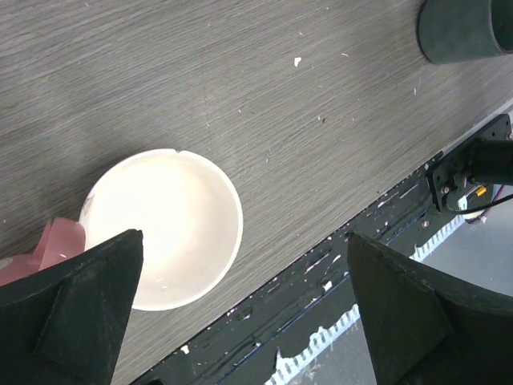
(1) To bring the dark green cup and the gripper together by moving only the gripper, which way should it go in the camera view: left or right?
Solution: right
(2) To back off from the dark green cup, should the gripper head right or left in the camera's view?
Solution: left
